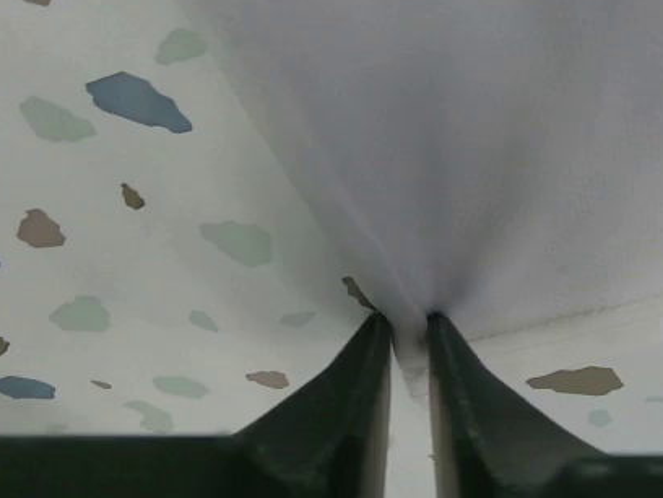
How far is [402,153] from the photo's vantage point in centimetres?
11.0

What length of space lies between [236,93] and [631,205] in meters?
0.075

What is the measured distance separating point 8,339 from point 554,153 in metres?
0.130

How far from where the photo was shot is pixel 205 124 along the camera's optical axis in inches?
4.27

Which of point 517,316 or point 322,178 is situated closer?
point 322,178

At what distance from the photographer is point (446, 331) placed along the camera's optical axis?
0.128m

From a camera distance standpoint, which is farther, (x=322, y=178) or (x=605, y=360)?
(x=605, y=360)

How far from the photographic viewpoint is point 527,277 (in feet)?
0.437

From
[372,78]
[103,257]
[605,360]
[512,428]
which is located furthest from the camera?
[605,360]

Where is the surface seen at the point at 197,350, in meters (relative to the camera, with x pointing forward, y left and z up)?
(0.160, 0.032, -0.025)

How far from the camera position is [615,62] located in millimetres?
94

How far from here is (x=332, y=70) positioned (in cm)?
9.9

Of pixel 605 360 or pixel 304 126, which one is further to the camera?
pixel 605 360

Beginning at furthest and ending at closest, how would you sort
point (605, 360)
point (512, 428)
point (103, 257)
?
point (605, 360) → point (103, 257) → point (512, 428)

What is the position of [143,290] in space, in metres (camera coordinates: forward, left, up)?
(0.143, 0.040, -0.009)

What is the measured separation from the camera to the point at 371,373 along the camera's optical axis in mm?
117

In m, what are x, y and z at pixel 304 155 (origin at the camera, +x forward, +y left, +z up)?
(0.112, 0.004, 0.016)

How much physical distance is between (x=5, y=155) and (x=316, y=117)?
0.054 m

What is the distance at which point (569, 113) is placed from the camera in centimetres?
10.2

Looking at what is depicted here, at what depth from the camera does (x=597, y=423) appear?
18.2 centimetres

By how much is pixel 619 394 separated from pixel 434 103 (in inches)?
4.44

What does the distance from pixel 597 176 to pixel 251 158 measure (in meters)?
0.062

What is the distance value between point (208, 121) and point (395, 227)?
40mm
